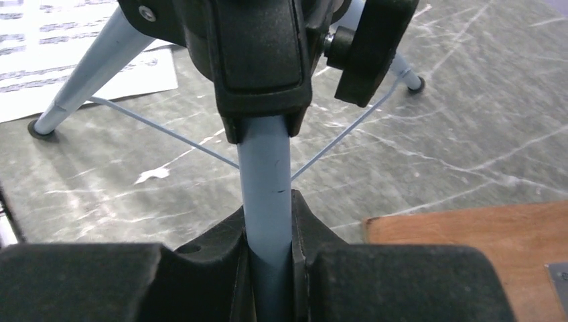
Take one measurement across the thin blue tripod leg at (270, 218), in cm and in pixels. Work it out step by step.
Actual size ≈ 1.3 cm
Edge pixels: (245, 220), (290, 218)
Size in the image = √((290 - 245)² + (220 - 218)²) = 45 px
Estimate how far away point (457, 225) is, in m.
0.29
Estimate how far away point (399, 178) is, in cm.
31.1
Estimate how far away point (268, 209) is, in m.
0.08
